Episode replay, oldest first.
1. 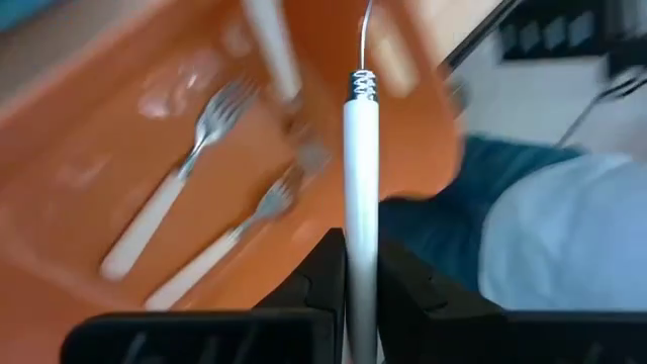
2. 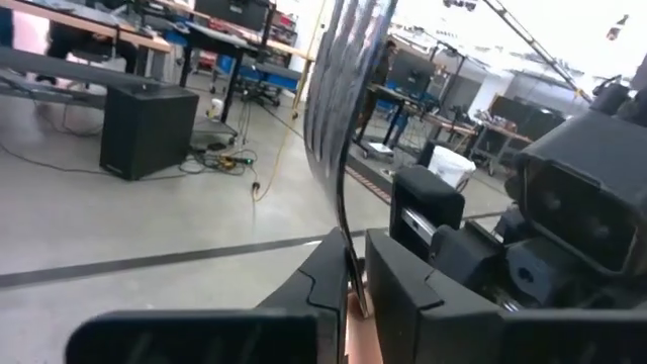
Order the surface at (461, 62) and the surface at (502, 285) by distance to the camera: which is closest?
the surface at (502, 285)
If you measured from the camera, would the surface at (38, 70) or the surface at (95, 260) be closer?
the surface at (95, 260)
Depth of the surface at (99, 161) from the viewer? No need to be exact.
214 centimetres
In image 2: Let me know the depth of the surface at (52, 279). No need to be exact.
133 centimetres
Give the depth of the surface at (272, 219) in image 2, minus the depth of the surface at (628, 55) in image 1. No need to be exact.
186 centimetres
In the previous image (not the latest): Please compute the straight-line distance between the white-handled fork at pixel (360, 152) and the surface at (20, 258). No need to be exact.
25 centimetres
